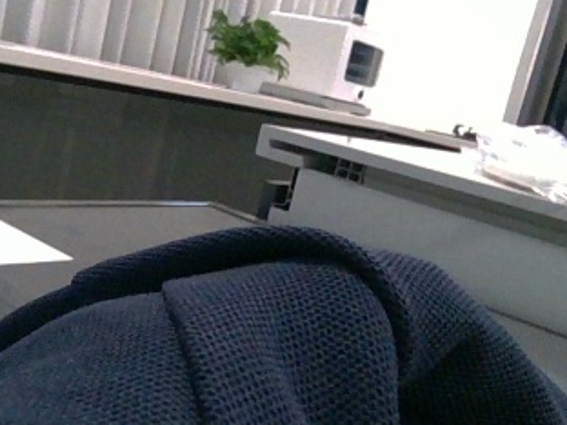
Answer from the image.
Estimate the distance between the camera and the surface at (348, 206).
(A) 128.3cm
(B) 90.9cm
B
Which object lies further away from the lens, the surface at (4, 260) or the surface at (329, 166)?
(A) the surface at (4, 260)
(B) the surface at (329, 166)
B
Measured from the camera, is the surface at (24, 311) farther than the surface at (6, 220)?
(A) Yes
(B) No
B
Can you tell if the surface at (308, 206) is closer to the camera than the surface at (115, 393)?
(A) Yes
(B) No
B
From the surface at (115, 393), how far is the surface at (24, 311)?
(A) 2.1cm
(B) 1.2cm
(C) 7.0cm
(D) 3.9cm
D
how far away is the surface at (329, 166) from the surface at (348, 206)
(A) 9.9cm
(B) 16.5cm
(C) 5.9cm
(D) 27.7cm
C
